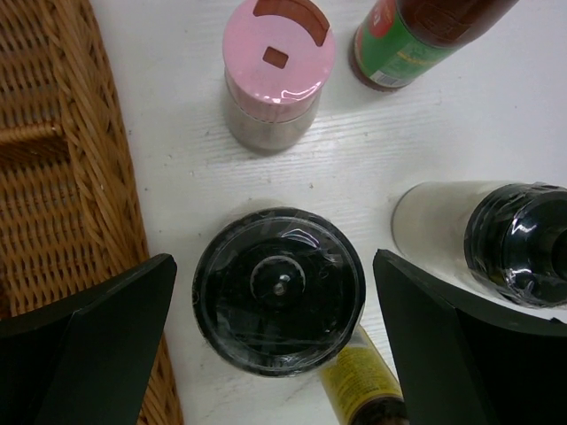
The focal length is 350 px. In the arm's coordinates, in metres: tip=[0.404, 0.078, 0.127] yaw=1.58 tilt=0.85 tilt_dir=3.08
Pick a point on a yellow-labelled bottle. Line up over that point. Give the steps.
Yellow-labelled bottle: pixel (359, 382)
Spot straight below the gripper: (273, 260)
Gap right in the picture ≈ 0.045 m
Gap up in the picture ≈ -0.068 m
Picture right, in the arm's axes = (cos(yaw), sin(yaw)) = (cos(1.58), sin(1.58)) = (-0.009, 1.000)
Picture up, in the arm's axes = (-sin(yaw), cos(yaw)) = (-1.000, -0.009)
Move = gap right * picture right + gap up * picture up = 0.045 * (-0.009, 1.000) + (-0.068) * (-1.000, -0.009) = (0.068, 0.046) m
Goal = tip + move = (0.404, 0.078) + (0.068, 0.046) = (0.472, 0.124) m
Length of the move = sqrt(0.068^2 + 0.046^2) = 0.082 m
Lined up already (within 0.02 m)? 0.082 >= 0.02, so no
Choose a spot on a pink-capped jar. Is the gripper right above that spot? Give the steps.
Pink-capped jar: pixel (277, 70)
Spot straight below the gripper: (273, 260)
Gap right in the picture ≈ 0.003 m
Gap up in the picture ≈ 0.079 m
Picture right, in the arm's axes = (cos(yaw), sin(yaw)) = (cos(1.58), sin(1.58)) = (-0.009, 1.000)
Picture up, in the arm's axes = (-sin(yaw), cos(yaw)) = (-1.000, -0.009)
Move = gap right * picture right + gap up * picture up = 0.003 * (-0.009, 1.000) + 0.079 * (-1.000, -0.009) = (-0.079, 0.002) m
Goal = tip + move = (0.404, 0.078) + (-0.079, 0.002) = (0.325, 0.080) m
Length of the move = sqrt((-0.079)^2 + 0.002^2) = 0.079 m
Lined up (within 0.02 m)? 0.079 >= 0.02, so no
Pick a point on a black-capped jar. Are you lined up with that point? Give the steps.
Black-capped jar: pixel (278, 229)
Spot straight below the gripper: (273, 260)
Gap right in the picture ≈ 0.001 m
Gap up in the picture ≈ 0.015 m
Picture right, in the arm's axes = (cos(yaw), sin(yaw)) = (cos(1.58), sin(1.58)) = (-0.009, 1.000)
Picture up, in the arm's axes = (-sin(yaw), cos(yaw)) = (-1.000, -0.009)
Move = gap right * picture right + gap up * picture up = 0.001 * (-0.009, 1.000) + 0.015 * (-1.000, -0.009) = (-0.015, 0.001) m
Goal = tip + move = (0.404, 0.078) + (-0.015, 0.001) = (0.389, 0.079) m
Length of the move = sqrt((-0.015)^2 + 0.001^2) = 0.015 m
Lined up (within 0.02 m)? 0.015 < 0.02, so yes
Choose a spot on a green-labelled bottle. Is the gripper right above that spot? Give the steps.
Green-labelled bottle: pixel (403, 40)
Spot straight below the gripper: (273, 260)
Gap right in the picture ≈ 0.071 m
Gap up in the picture ≈ 0.108 m
Picture right, in the arm's axes = (cos(yaw), sin(yaw)) = (cos(1.58), sin(1.58)) = (-0.009, 1.000)
Picture up, in the arm's axes = (-sin(yaw), cos(yaw)) = (-1.000, -0.009)
Move = gap right * picture right + gap up * picture up = 0.071 * (-0.009, 1.000) + 0.108 * (-1.000, -0.009) = (-0.109, 0.070) m
Goal = tip + move = (0.404, 0.078) + (-0.109, 0.070) = (0.295, 0.148) m
Length of the move = sqrt((-0.109)^2 + 0.070^2) = 0.130 m
Lined up (within 0.02 m)? 0.130 >= 0.02, so no
